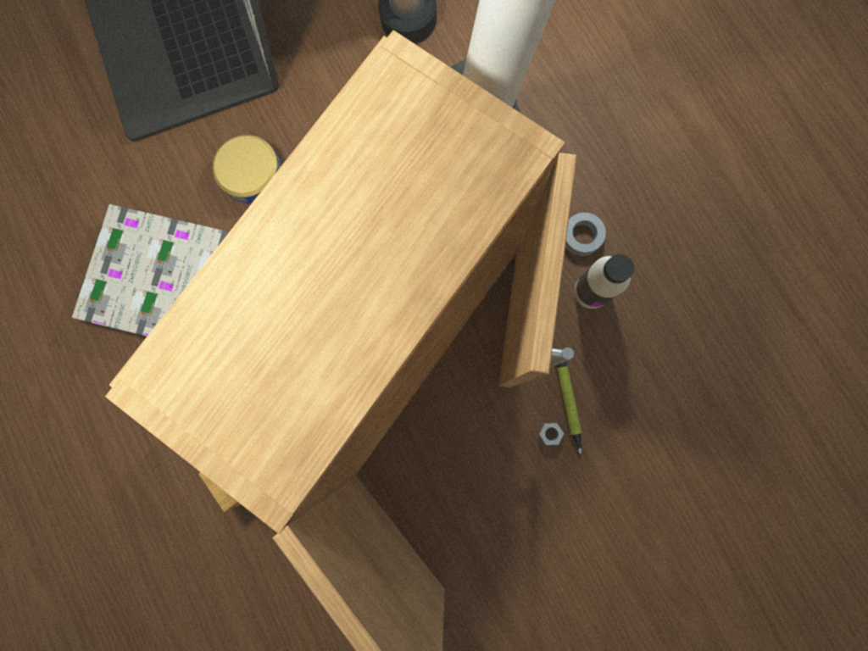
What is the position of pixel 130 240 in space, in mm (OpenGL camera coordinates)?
(-391, 110, -743)

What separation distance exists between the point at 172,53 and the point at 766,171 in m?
0.821

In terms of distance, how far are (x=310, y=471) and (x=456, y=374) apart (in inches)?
13.35

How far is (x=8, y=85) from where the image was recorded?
815 mm

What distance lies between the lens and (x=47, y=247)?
77.9cm

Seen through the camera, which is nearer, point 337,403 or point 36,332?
point 337,403

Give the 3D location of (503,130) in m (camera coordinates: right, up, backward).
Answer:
(0.055, 0.154, -0.456)

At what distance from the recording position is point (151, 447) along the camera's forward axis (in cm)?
73.7

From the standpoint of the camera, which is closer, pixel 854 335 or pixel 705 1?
pixel 854 335

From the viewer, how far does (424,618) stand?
54.5 cm

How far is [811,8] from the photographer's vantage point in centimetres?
79.3

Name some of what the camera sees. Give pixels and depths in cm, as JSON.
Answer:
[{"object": "nut", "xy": [556, 438], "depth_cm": 71.2}]

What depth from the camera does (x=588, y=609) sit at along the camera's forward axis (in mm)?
693

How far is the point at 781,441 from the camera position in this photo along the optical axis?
2.340ft

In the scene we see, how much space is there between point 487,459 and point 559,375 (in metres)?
0.138

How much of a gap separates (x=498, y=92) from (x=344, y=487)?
1.433ft

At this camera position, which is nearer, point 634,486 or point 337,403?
point 337,403

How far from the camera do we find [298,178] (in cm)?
45.6
